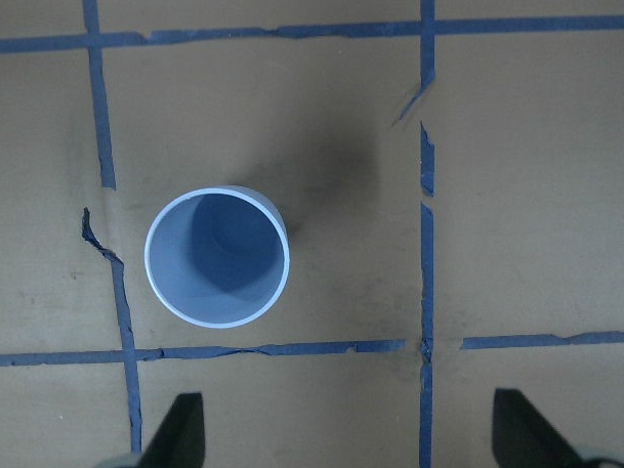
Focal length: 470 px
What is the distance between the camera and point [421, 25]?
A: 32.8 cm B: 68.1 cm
A
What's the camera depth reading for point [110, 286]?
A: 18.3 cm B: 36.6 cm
B
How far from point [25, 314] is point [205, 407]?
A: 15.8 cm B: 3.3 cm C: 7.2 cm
A
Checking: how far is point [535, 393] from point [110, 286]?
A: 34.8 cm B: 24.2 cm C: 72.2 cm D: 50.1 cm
A
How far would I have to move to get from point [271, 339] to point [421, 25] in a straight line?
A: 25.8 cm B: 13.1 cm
A
